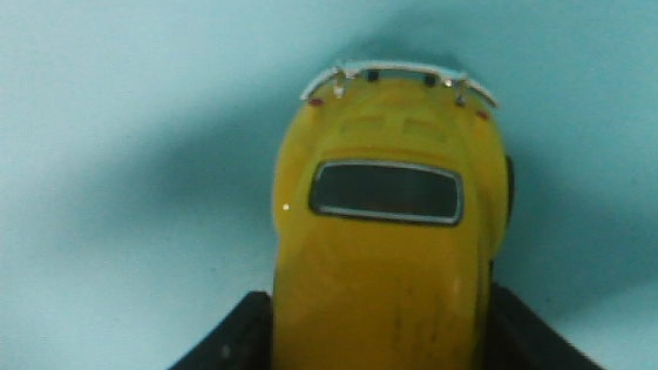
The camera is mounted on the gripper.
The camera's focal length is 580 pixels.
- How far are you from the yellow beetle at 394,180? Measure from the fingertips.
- 4.0 centimetres
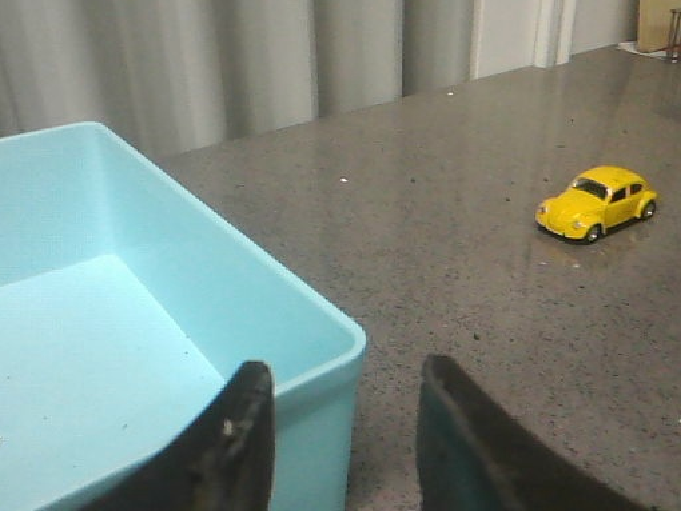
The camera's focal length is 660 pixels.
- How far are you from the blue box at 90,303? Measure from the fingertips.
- 35.6 centimetres
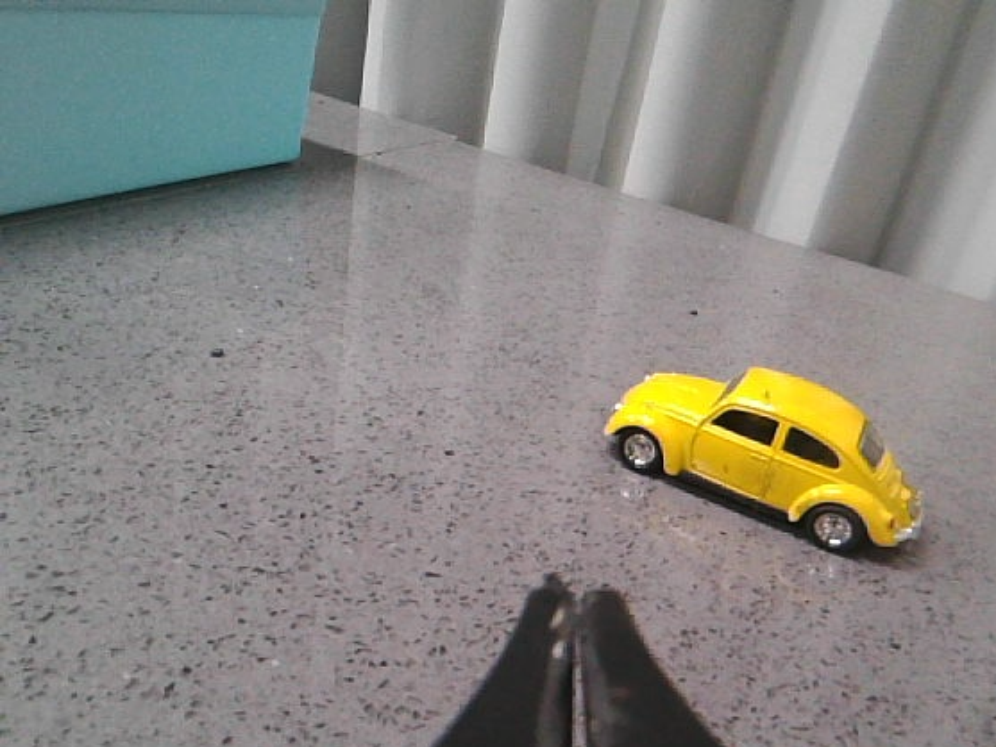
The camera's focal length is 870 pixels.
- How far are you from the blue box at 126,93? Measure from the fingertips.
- 40.8 centimetres
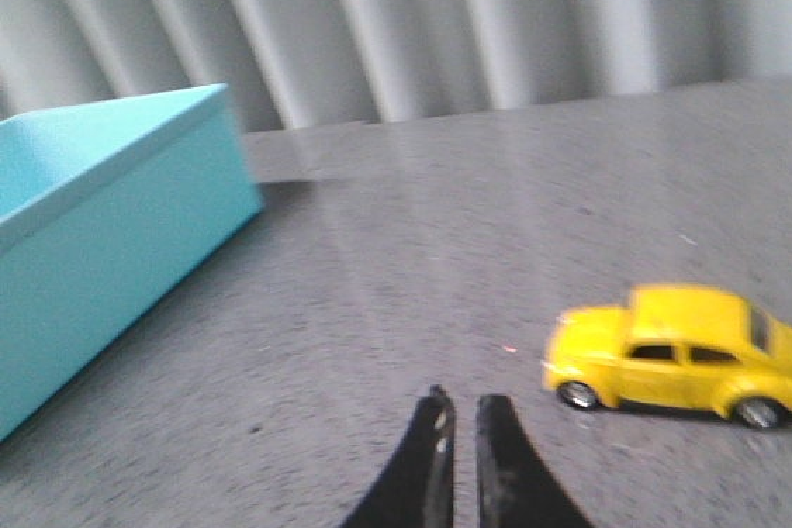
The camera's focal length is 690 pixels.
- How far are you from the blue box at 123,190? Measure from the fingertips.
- 38.9 centimetres
